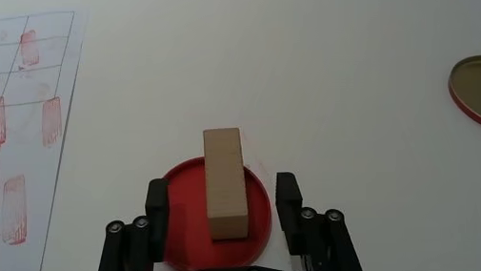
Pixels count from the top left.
<question>Along the viewing direction, how far away is the stamp located at (223, 182)? A rough figure will do.</question>
<answer>The depth is 170 mm.</answer>
<question>Would you mind estimating how wide the stamp located at (223, 182) is? A rough figure will do.</question>
<answer>That'd be about 18 mm.</answer>
<question>The stamp located at (223, 182): how long? A rough figure will do.</question>
<answer>I'd put the stamp located at (223, 182) at 55 mm.</answer>
